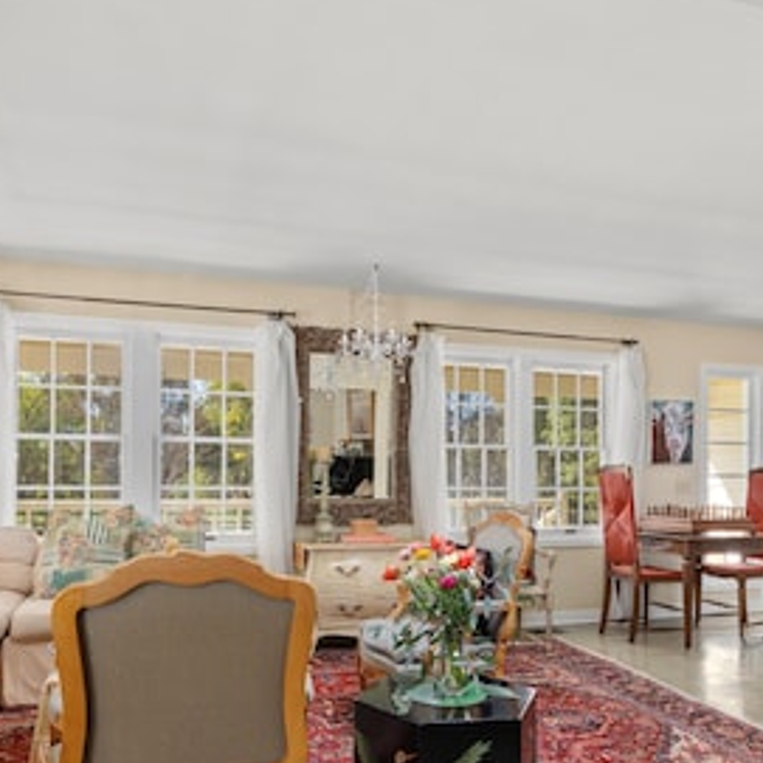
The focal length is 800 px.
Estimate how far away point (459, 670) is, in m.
2.62
